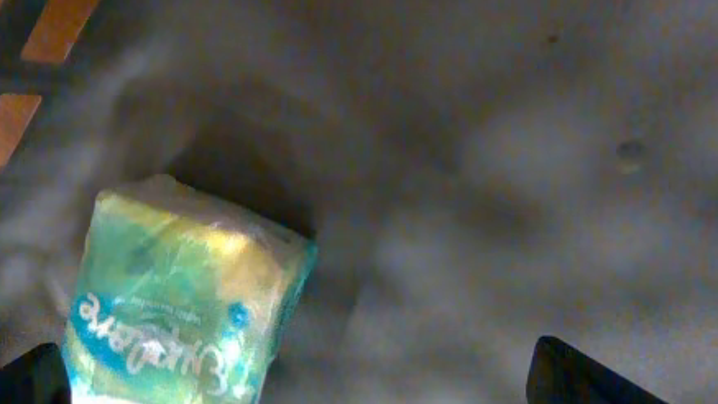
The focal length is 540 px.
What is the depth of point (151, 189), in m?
0.141
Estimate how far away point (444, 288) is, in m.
0.137
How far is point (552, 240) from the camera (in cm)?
12.7
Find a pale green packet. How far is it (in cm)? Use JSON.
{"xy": [196, 270], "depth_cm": 13.0}
